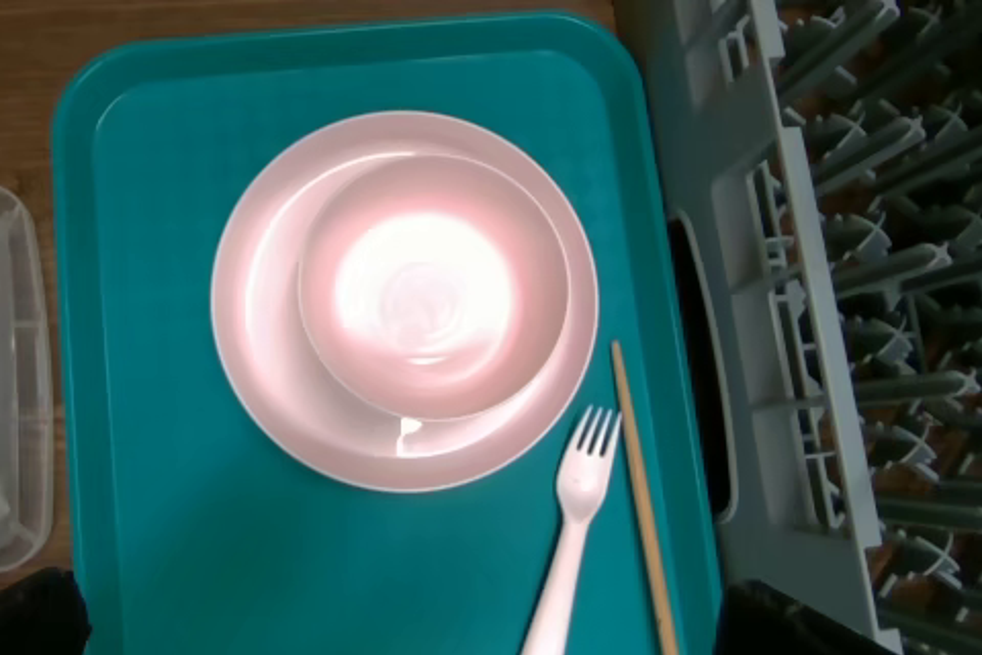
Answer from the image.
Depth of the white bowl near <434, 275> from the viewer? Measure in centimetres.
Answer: 33.1 centimetres, roughly.
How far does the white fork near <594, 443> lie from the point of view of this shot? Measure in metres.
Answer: I'd say 0.329 metres.
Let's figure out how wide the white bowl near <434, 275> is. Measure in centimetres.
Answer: The white bowl near <434, 275>: about 12.9 centimetres.
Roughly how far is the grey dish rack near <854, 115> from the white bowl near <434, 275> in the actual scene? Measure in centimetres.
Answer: roughly 22.8 centimetres
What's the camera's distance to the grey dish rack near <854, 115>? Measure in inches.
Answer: About 13.1 inches.
